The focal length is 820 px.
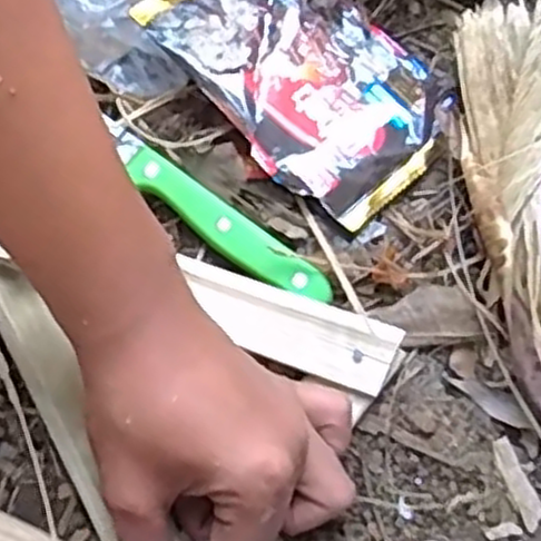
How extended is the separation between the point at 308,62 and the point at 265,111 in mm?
36

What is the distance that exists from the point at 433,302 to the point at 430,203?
0.185ft

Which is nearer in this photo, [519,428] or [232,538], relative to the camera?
[232,538]

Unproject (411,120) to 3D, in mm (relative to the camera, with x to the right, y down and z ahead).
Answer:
(71, -76, 412)

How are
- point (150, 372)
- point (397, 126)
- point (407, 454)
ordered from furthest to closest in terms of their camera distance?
1. point (397, 126)
2. point (407, 454)
3. point (150, 372)

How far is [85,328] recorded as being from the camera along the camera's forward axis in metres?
0.304

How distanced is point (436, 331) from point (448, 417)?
3.8cm

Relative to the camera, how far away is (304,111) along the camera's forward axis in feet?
1.320

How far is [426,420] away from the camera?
1.211 ft

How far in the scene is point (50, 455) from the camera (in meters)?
0.369

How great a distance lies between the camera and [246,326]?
372 mm

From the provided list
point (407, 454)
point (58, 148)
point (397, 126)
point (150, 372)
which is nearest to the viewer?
point (58, 148)

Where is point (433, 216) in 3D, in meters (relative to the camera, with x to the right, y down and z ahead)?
(0.080, -0.027, 0.403)

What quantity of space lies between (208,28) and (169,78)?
3.4 cm

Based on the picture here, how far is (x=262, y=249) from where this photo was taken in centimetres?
38.2

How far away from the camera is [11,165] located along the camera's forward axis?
266 mm

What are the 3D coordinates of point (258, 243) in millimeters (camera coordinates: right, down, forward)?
(-5, -13, 384)

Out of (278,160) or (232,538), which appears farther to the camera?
(278,160)

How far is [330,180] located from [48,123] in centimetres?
16.4

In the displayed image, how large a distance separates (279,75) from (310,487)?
197 millimetres

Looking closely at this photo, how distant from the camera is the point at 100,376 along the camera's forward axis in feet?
1.009

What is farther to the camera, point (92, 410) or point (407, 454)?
point (407, 454)

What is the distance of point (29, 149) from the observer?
0.266m
